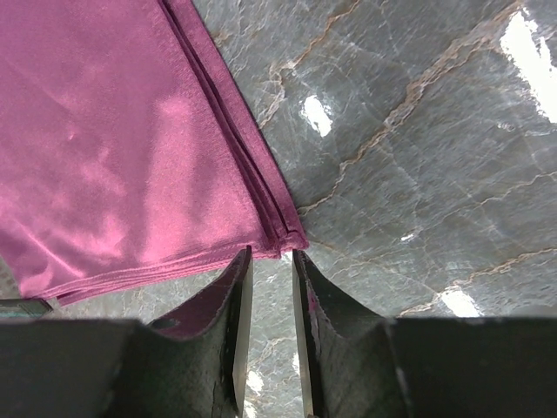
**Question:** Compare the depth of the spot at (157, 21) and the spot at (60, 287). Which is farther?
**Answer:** spot at (60, 287)

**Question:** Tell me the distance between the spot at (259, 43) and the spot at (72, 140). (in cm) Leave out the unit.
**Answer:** 12.4

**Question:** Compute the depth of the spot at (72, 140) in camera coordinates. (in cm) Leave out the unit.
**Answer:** 18.4

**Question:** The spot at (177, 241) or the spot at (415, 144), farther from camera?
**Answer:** spot at (177, 241)

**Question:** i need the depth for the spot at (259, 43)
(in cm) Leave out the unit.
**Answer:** 12.1

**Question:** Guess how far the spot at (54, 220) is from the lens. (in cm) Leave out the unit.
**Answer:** 22.8

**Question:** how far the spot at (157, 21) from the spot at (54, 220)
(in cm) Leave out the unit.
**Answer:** 16.4

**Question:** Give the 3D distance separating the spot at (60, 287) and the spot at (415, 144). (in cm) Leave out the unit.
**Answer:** 26.6

